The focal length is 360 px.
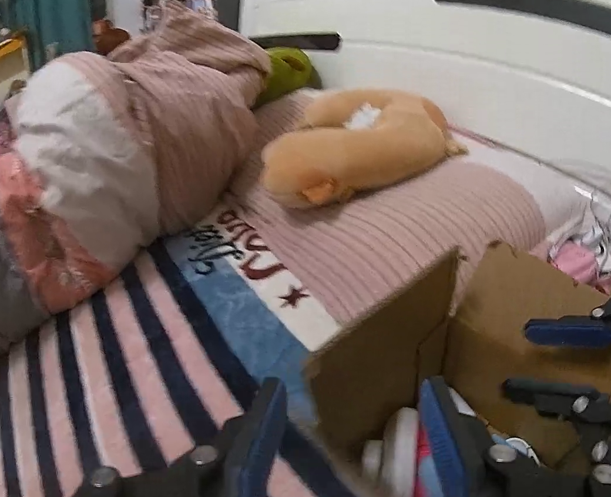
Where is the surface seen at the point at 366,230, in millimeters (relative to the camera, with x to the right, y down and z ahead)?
(71, -22, 415)

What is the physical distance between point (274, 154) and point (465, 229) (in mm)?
276

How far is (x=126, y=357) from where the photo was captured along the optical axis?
40.9cm

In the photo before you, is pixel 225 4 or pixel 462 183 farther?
pixel 225 4

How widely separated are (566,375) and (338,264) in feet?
0.90

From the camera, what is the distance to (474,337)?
0.807 ft

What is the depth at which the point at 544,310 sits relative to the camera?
0.20 metres

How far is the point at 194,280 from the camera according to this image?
516mm

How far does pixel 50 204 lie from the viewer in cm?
39.9

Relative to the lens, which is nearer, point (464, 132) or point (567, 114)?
point (567, 114)

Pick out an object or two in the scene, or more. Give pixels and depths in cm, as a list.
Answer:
- tan plush pillow [355, 152]: 45.9 cm
- open cardboard box [385, 364]: 22.3 cm
- white headboard [531, 40]: 45.7 cm
- striped bedspread [120, 394]: 36.0 cm

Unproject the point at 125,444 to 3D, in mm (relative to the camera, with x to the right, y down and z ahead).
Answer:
(-199, 196, 305)

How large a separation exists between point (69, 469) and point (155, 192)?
390 mm

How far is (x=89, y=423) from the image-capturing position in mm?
327

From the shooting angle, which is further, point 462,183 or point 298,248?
point 298,248

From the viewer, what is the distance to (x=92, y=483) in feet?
0.20

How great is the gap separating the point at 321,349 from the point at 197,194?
48.0 cm

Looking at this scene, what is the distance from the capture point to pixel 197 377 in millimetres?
374
